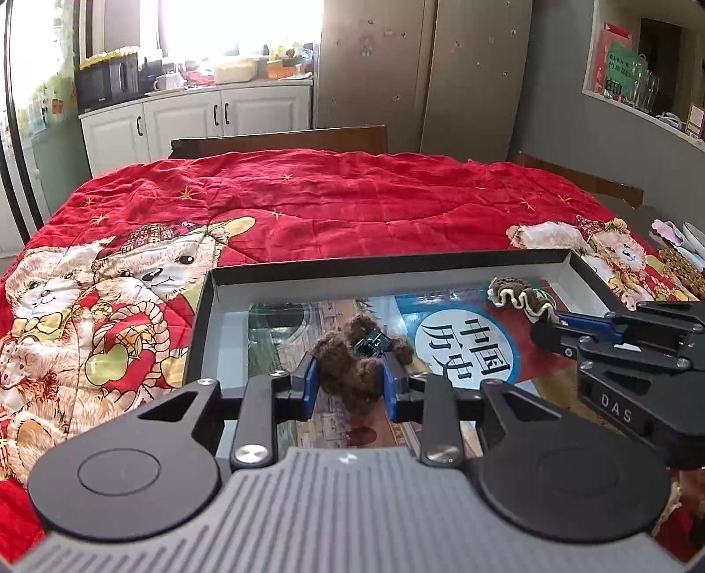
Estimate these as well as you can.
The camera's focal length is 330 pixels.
the quilt seen at <335, 207> distance from point <119, 349> ... 26 cm
pixel of the shallow box ... <586, 273>
black-rimmed tray pixel ... <397, 260>
point <588, 70> ↔ point <292, 236> distance ... 134 cm
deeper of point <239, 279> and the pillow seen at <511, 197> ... Not found
d_depth(point <320, 25>, point <113, 239>) ... 66 cm
